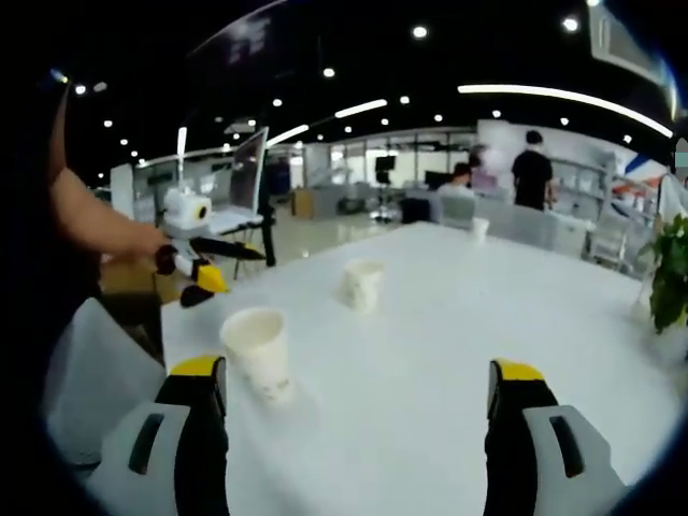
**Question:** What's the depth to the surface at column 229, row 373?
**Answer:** Its depth is about 10.3 in.

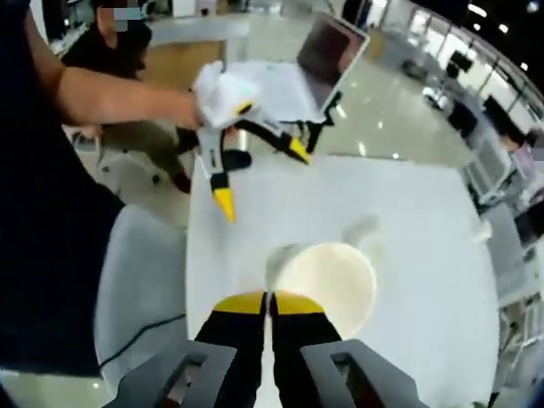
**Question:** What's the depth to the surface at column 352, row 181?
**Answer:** Its depth is about 23.3 in.

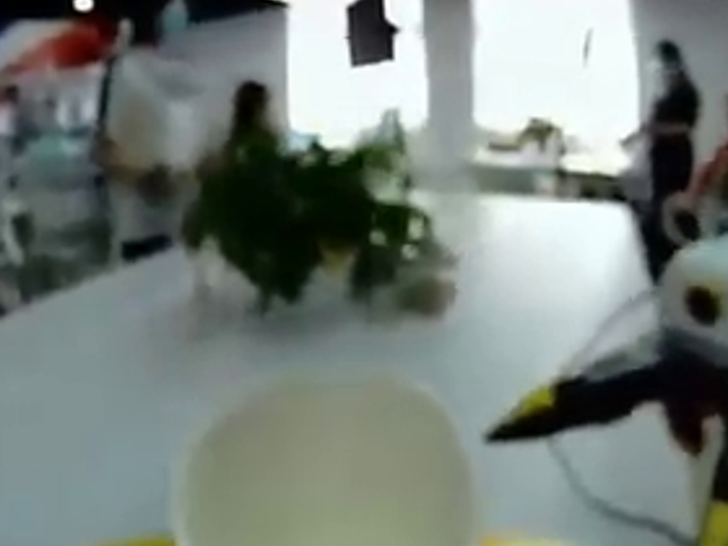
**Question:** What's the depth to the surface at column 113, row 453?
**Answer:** Its depth is about 21.0 in.

